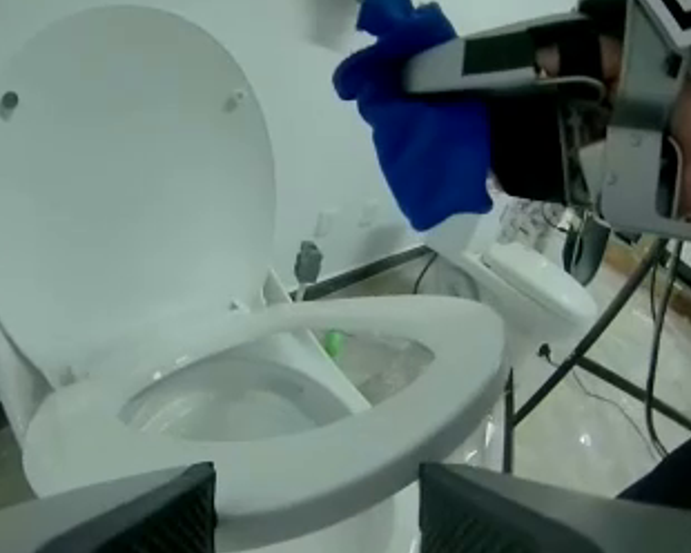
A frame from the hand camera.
The spot at pixel (83, 183) is how far from the camera?
28 cm

Seen from the camera, which is farther off, the spot at pixel (333, 90) or the spot at pixel (154, 137)?
The spot at pixel (333, 90)

Which one is less deep in the scene, the spot at pixel (319, 12) or the spot at pixel (366, 12)?
The spot at pixel (366, 12)

